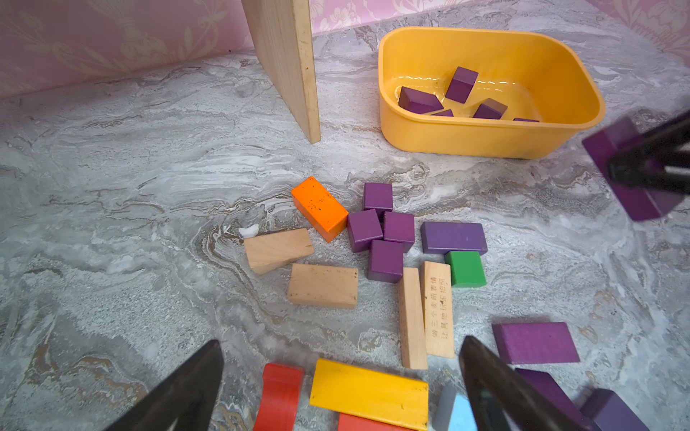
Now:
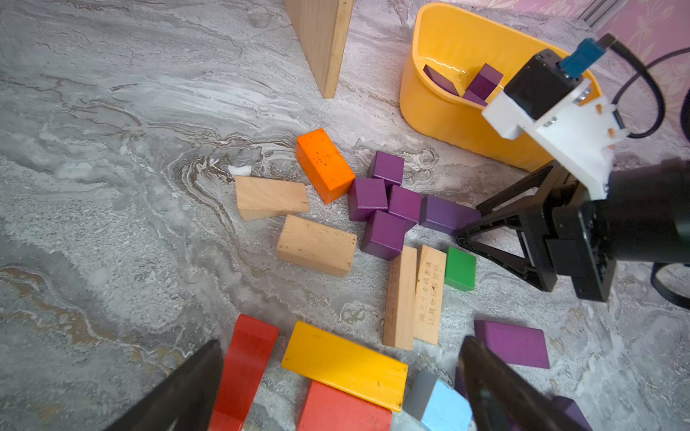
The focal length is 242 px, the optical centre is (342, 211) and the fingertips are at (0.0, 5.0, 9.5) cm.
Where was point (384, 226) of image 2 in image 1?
[382, 254]
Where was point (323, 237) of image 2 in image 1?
[327, 277]
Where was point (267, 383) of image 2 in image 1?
[301, 421]
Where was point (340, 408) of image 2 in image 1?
out of view
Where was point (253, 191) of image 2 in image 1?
[261, 249]
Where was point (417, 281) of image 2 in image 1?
[424, 298]
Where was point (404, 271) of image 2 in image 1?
[408, 293]
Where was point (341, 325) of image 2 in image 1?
[361, 354]
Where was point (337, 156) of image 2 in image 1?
[329, 198]
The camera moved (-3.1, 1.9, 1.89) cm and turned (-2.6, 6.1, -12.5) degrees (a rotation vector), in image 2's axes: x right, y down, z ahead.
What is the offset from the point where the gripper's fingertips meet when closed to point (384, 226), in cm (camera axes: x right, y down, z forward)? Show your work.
In image 1: (382, 254)
Lens distortion: small
Corrected for the turn = (382, 254) rotated by (2.6, -6.1, 12.5) degrees = (347, 247)
Parallax in x = 347 - 384 = -37 px
Pixels from centre = 347 - 342 = 5 px
Depth = (focal length * move right - pixels from centre * move ahead) / parallax = (242 * (-3.1) - 5 * 1.89) / (-37) = (-750.2 - 9.45) / (-37) = -759.65 / (-37) = 20.5 cm
Right of the camera = (x - centre x) * depth / focal length = (384 - 342) * 20.5 / 242 = 3.6 cm
Down from the camera = (y - centre y) * depth / focal length = (226 - 211) * 20.5 / 242 = 1.3 cm
Offset = (right, down, depth) - fingertips = (3.6, 1.3, 20.5) - (0.0, 5.0, 9.5) = (3.6, -3.7, 11.0) cm
Between the fingers? no
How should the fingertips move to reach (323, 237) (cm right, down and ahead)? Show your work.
In image 1: (327, 277)
Lens distortion: small
Corrected for the turn = (327, 277) rotated by (2.6, -6.1, 12.5) degrees = (288, 259)
Parallax in x = 288 - 323 = -35 px
Pixels from centre = 288 - 342 = -54 px
Depth = (focal length * move right - pixels from centre * move ahead) / parallax = (242 * (-3.1) - (-54) * 1.89) / (-35) = (-750.2 - (-102.06)) / (-35) = -648.14 / (-35) = 18.5 cm
Right of the camera ≈ -1.5 cm
Down from the camera ≈ 1.8 cm
Offset = (right, down, depth) - fingertips = (-1.5, 1.8, 18.5) - (0.0, 5.0, 9.5) = (-1.5, -3.2, 9.0) cm
Between the fingers? no
